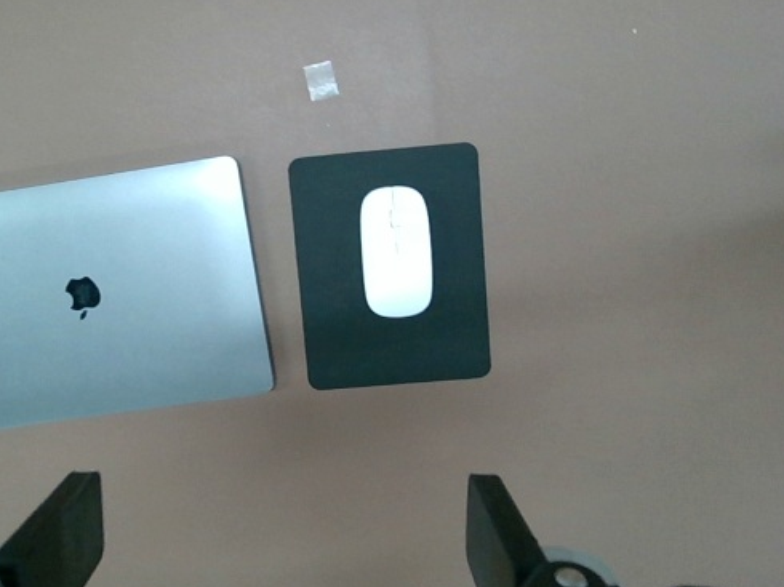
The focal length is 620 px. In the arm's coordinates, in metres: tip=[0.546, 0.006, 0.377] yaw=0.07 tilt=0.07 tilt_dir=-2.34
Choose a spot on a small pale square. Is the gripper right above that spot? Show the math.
Small pale square: pixel (322, 80)
Where the gripper would land: (336, 267)
Offset right in the picture ~ -0.010 m
Offset up in the picture ~ 0.160 m
Picture right, in the arm's axes = (cos(yaw), sin(yaw)) = (cos(0.07), sin(0.07)) = (0.998, 0.070)
Picture up, in the arm's axes = (-sin(yaw), cos(yaw)) = (-0.070, 0.998)
Move = offset right * picture right + offset up * picture up = -0.010 * (0.998, 0.070) + 0.160 * (-0.070, 0.998) = (-0.021, 0.159) m
Goal = tip + move = (0.546, 0.006) + (-0.021, 0.159) = (0.525, 0.165) m
Distance to move = sqrt((-0.021)**2 + 0.159**2) = 0.160 m
Lined up (within 0.02 m)? 0.160 >= 0.02, so no
